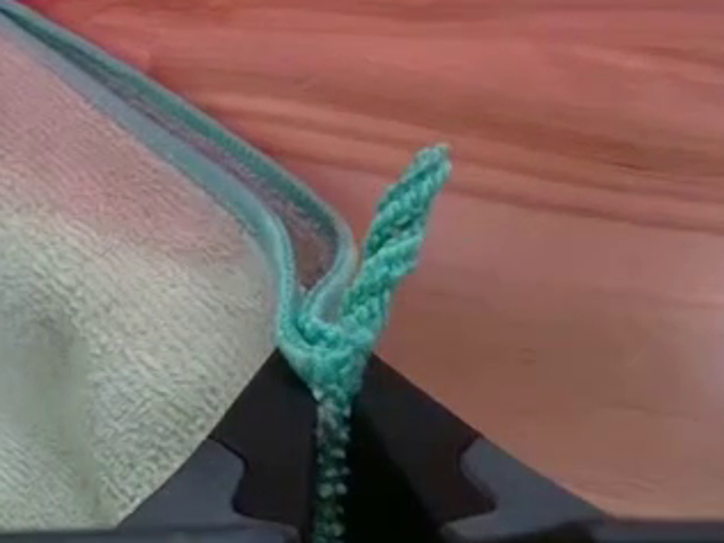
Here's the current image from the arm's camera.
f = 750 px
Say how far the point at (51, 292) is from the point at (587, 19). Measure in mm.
Around 125 millimetres.

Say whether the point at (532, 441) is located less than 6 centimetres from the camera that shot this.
No.

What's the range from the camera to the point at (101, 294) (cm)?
Around 15.7 centimetres.

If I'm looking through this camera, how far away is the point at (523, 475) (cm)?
Around 6.9 centimetres.

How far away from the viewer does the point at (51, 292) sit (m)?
Around 0.160 metres.

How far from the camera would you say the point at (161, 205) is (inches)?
Around 6.4 inches.

